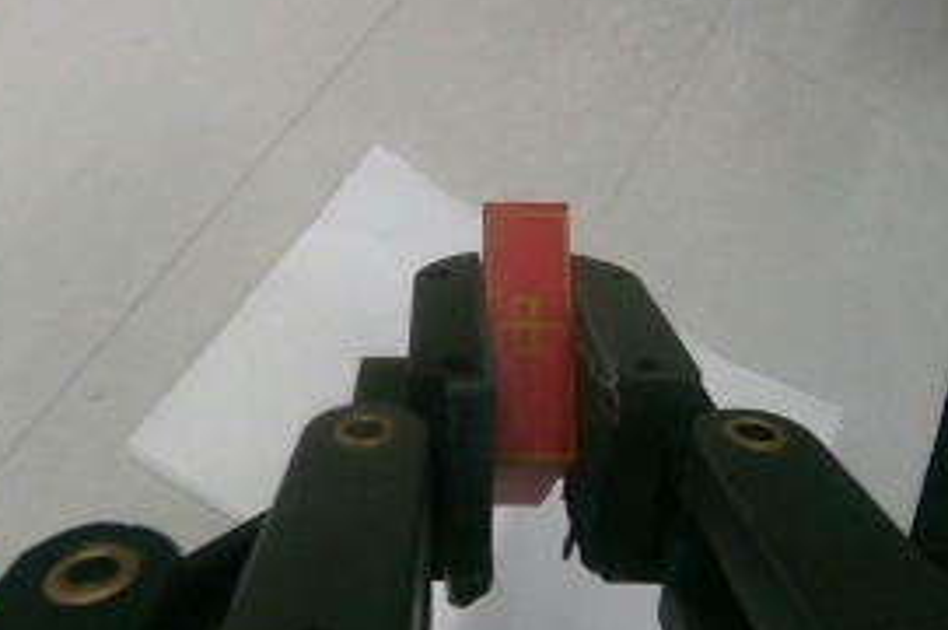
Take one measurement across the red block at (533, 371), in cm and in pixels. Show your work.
Actual span ≈ 4.3 cm
Opposite edges: (523, 206), (541, 503)
Span in pixels = √((541 - 523)² + (503 - 206)²) = 298 px
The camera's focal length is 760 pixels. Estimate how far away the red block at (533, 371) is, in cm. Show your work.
Distance from the camera = focal length · actual span / span in pixels = 760 · 4.3 / 298 = 11.0 cm
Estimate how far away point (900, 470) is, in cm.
20.0
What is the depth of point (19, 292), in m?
0.19
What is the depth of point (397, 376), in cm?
9.5
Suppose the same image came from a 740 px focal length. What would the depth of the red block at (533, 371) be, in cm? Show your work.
Distance from the camera = focal length · actual span / span in pixels = 740 · 4.3 / 298 = 10.7 cm
